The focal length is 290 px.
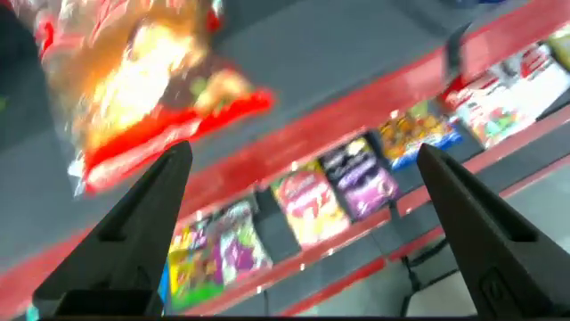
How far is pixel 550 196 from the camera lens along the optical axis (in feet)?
3.271

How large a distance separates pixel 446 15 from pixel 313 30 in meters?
0.122

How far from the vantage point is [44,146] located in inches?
11.82

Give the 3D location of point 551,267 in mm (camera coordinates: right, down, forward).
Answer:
(65, 24, 72)

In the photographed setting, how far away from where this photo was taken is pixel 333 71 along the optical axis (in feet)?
0.865

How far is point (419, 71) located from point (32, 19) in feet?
1.103

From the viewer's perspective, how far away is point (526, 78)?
25.59 inches

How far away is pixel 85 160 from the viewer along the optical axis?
256mm

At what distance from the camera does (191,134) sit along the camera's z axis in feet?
0.833

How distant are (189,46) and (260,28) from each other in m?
0.116

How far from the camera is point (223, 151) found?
24.5 cm

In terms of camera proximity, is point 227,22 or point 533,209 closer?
point 227,22

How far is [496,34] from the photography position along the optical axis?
26.0cm

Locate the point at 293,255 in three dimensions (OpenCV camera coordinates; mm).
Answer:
(21, 183, 609)

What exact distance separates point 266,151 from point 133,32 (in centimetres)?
13.9

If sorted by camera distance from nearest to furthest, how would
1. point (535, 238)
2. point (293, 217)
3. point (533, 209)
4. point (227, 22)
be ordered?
point (535, 238)
point (227, 22)
point (293, 217)
point (533, 209)

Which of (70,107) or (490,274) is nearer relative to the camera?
(490,274)

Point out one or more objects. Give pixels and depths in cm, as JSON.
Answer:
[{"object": "red snack bag", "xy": [142, 80], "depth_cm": 23.2}]
